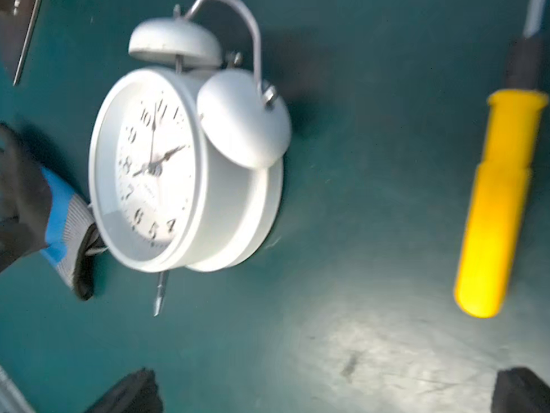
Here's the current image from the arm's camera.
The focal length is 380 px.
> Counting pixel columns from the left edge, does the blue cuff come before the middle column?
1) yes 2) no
1
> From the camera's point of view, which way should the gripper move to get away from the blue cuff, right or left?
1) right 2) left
1
